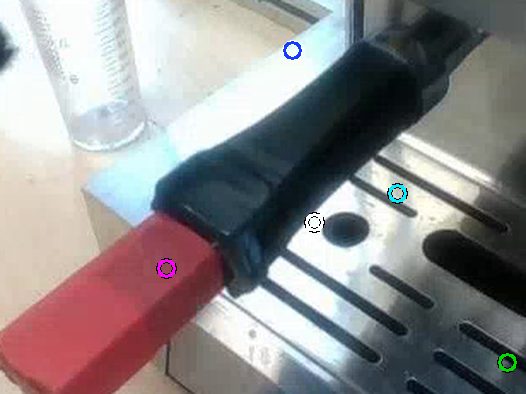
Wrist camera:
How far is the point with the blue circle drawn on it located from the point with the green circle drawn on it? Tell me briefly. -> Best guess: 8.2 inches.
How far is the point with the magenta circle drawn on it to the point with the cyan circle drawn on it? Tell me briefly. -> roughly 7.3 inches
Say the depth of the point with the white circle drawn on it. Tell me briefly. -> Somewhere near 16.5 inches.
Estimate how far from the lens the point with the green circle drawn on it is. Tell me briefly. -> Roughly 14.4 inches from the viewpoint.
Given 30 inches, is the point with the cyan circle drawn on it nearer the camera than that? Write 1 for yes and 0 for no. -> 1
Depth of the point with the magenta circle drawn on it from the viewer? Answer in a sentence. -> The point with the magenta circle drawn on it sits about 10.2 inches away.
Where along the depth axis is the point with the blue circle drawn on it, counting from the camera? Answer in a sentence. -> It's about 20.1 inches away.
